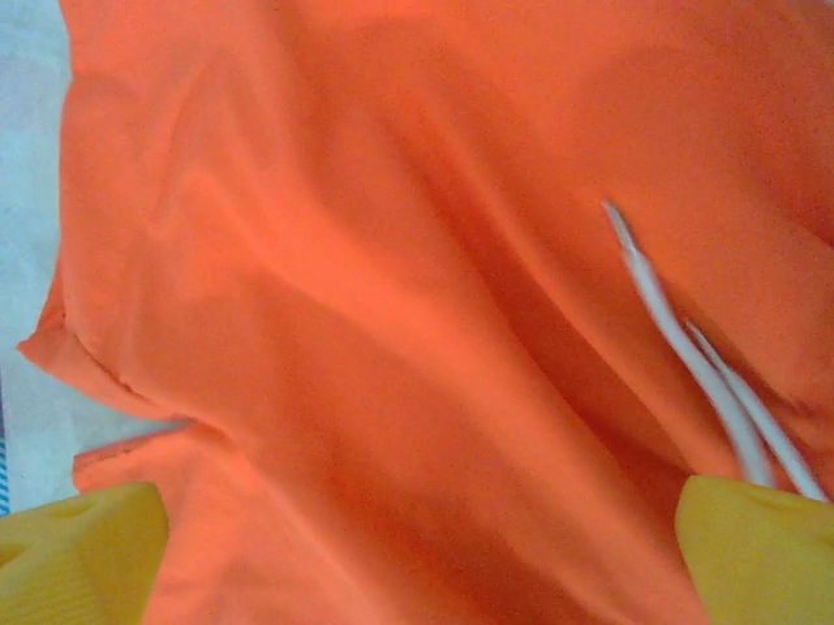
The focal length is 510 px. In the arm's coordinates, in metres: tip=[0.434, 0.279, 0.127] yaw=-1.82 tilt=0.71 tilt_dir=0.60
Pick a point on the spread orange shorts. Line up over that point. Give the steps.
Spread orange shorts: pixel (365, 326)
Spot straight below the gripper: (571, 412)
Gap right in the picture ≈ -0.088 m
Gap up in the picture ≈ 0.029 m
Picture right, in the arm's axes = (cos(yaw), sin(yaw)) = (cos(-1.82), sin(-1.82)) = (-0.247, -0.969)
Picture up, in the arm's axes = (-sin(yaw), cos(yaw)) = (0.969, -0.247)
Move = gap right × picture right + gap up × picture up = -0.088 × (-0.247, -0.969) + 0.029 × (0.969, -0.247) = (0.050, 0.078) m
Target = tip + move = (0.434, 0.279) + (0.050, 0.078) = (0.484, 0.357) m
Length of the move = √(0.050² + 0.078²) = 0.093 m
Lined up already (within 0.02 m)? 0.093 ≥ 0.02, so no
